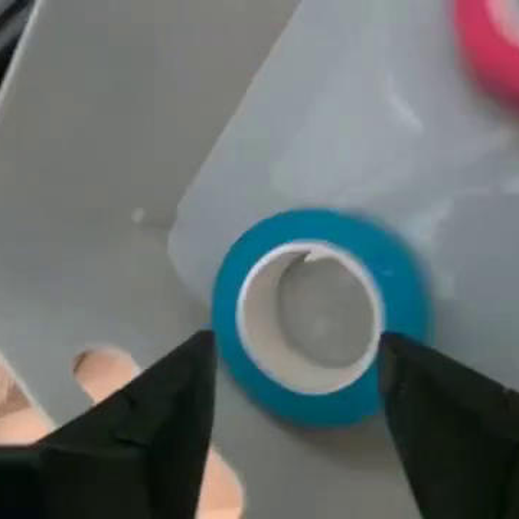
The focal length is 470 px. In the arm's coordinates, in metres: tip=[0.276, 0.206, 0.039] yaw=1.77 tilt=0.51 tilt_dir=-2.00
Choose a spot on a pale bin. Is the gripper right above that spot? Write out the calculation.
Pale bin: at (118, 189)
Where the gripper would land: (334, 320)
Error right in the image ≈ -0.062 m
Error up in the image ≈ 0.041 m
Image right, in the arm's axes = (cos(yaw), sin(yaw)) = (cos(1.77), sin(1.77)) = (-0.198, 0.980)
Image up, in the arm's axes = (-sin(yaw), cos(yaw)) = (-0.980, -0.198)
Move = error right × image right + error up × image up = -0.062 × (-0.198, 0.980) + 0.041 × (-0.980, -0.198) = (-0.028, -0.069) m
New position = tip + move = (0.276, 0.206) + (-0.028, -0.069) = (0.248, 0.137) m
Length of the move = √((-0.028)² + (-0.069)²) = 0.074 m
Lined up (within 0.02 m)? 0.074 ≥ 0.02, so no
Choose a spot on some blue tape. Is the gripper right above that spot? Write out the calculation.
Blue tape: at (317, 316)
Where the gripper would land: (334, 320)
Error right in the image ≈ -0.005 m
Error up in the image ≈ 0.001 m
Image right, in the arm's axes = (cos(yaw), sin(yaw)) = (cos(1.77), sin(1.77)) = (-0.198, 0.980)
Image up, in the arm's axes = (-sin(yaw), cos(yaw)) = (-0.980, -0.198)
Move = error right × image right + error up × image up = -0.005 × (-0.198, 0.980) + 0.001 × (-0.980, -0.198) = (0.000, -0.005) m
New position = tip + move = (0.276, 0.206) + (0.000, -0.005) = (0.276, 0.201) m
Length of the move = √(0.000² + (-0.005)²) = 0.005 m
Lined up (within 0.02 m)? 0.005 < 0.02, so yes
